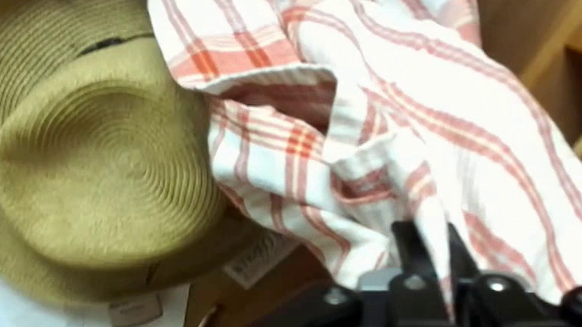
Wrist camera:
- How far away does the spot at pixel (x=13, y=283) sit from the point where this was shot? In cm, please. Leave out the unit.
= 53.5
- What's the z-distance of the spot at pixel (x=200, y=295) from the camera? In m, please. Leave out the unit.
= 0.617
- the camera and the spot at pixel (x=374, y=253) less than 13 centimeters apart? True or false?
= false
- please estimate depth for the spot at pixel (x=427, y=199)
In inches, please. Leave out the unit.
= 6.1
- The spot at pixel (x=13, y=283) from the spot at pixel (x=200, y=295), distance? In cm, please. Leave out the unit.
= 18.2
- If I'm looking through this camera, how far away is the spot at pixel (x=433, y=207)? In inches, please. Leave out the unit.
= 6.0
